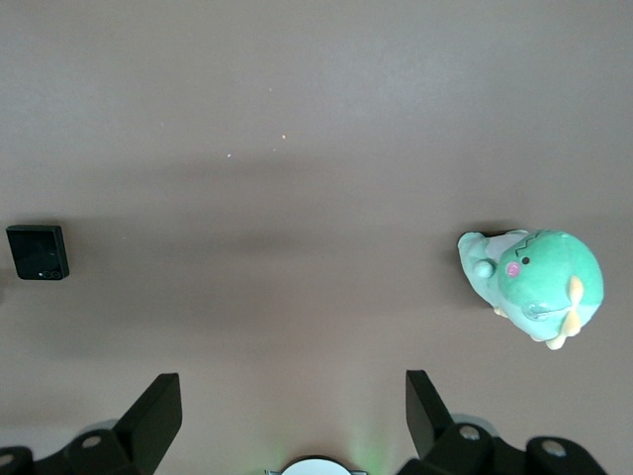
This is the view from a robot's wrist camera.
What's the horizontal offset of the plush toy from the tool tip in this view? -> right by 24.6 cm
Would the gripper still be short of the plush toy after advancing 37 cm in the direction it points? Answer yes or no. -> no
